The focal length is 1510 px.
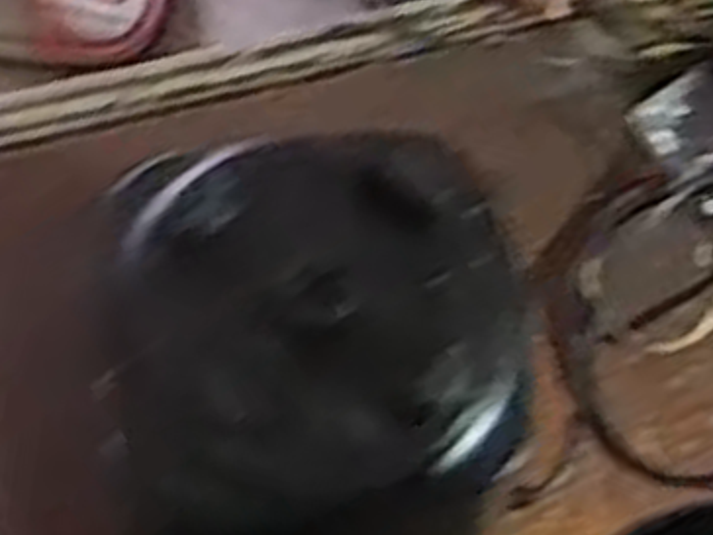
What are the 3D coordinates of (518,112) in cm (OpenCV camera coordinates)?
(9.3, -8.9, 88.9)

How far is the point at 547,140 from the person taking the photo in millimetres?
882

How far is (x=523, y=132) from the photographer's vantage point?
882mm

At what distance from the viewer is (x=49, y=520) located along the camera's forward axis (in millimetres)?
766

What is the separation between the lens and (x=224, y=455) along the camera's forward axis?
58.3 centimetres

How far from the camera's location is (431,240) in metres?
0.620

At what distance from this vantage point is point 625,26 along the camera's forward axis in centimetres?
90.1

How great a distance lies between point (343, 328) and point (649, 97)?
0.333 m

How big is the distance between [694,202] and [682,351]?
9.0cm

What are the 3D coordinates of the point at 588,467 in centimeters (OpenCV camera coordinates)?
(12.0, 10.4, 78.4)

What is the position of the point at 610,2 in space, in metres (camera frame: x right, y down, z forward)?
(0.148, -0.155, 0.905)

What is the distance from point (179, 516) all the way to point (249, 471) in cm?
4.2

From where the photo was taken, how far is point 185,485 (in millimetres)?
596

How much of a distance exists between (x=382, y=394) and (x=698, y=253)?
0.317 metres

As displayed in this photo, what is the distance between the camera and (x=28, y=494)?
2.516 feet

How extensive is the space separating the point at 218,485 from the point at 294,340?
0.214 feet

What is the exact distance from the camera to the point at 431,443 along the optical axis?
1.956ft

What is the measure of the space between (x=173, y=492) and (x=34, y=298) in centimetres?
20.7
